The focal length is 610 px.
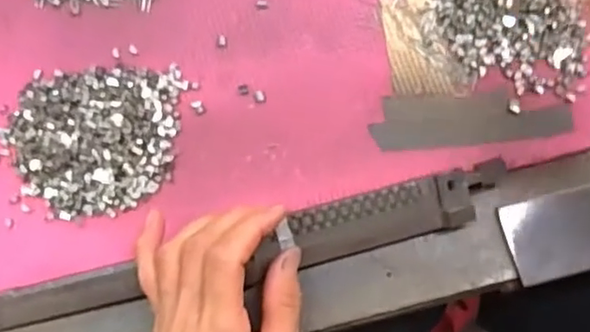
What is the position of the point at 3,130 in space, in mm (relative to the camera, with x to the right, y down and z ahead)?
(-174, -21, 389)

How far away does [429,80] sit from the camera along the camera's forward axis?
382 mm

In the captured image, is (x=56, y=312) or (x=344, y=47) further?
(x=344, y=47)

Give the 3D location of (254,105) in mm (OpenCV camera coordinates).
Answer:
(-24, -37, 386)

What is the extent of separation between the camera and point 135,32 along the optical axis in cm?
40.5

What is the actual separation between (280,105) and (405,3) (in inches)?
4.18

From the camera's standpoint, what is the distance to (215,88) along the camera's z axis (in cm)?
39.1

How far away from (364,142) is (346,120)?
0.018 metres

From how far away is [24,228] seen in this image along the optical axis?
371 mm

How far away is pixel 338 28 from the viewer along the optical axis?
397 millimetres

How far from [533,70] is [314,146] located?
14.5 centimetres

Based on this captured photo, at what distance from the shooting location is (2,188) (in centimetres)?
38.0

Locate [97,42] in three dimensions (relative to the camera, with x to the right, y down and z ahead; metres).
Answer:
(-0.123, -0.077, 0.404)

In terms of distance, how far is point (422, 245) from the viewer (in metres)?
0.363

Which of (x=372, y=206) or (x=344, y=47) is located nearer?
(x=372, y=206)

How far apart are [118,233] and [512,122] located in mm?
246

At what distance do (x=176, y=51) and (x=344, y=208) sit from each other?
148 millimetres

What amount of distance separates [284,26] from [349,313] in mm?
186

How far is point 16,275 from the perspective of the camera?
0.365 meters

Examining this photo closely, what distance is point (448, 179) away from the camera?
35.2 cm
